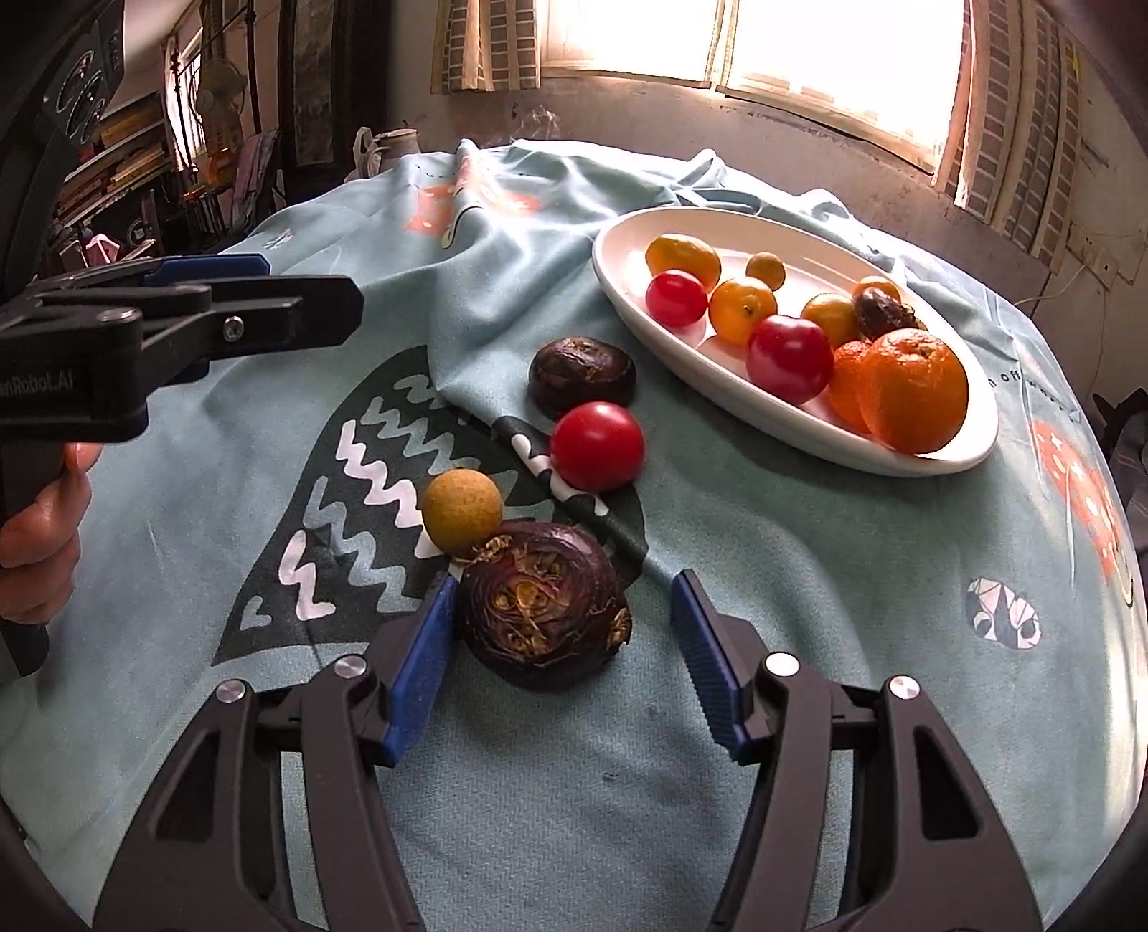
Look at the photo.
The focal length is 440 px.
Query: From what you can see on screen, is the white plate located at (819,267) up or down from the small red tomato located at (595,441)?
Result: Up.
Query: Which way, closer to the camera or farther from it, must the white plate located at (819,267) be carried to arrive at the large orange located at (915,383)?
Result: Closer.
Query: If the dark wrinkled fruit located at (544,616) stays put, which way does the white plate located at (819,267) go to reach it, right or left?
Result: Left.
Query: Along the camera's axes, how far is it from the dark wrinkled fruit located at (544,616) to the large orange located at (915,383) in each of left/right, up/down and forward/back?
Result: 4.7 inches right, 2.5 inches up, 0.3 inches forward.
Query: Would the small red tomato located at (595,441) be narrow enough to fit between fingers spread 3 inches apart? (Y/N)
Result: Y.
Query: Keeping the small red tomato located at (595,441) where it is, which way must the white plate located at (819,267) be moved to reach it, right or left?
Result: Left.
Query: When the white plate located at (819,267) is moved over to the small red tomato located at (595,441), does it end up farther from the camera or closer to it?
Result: Closer.
